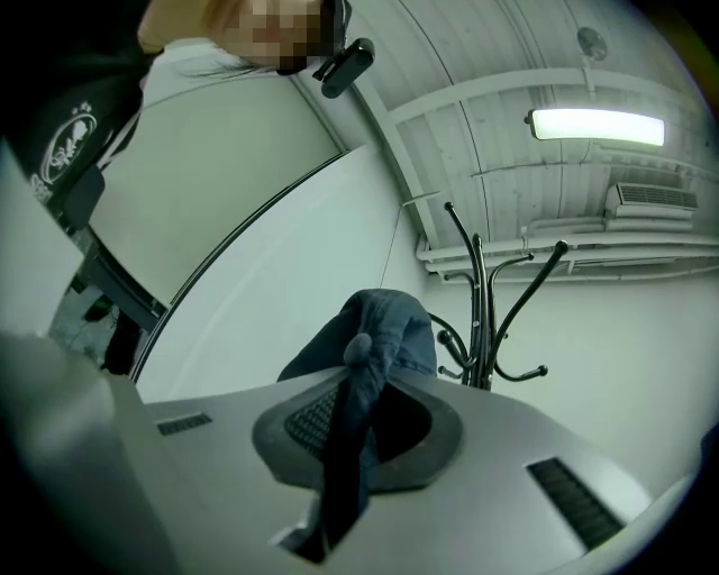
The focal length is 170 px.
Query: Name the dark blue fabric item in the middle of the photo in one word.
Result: Cap
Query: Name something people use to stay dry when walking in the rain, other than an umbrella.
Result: A raincoat
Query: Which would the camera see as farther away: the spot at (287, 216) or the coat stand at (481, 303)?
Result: spot at (287, 216)
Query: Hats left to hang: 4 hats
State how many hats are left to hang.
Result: 4 hats
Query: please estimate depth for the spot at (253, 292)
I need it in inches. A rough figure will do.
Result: 20
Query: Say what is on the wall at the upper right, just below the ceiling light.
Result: An air conditioner
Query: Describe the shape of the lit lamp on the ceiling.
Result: Long rectangle
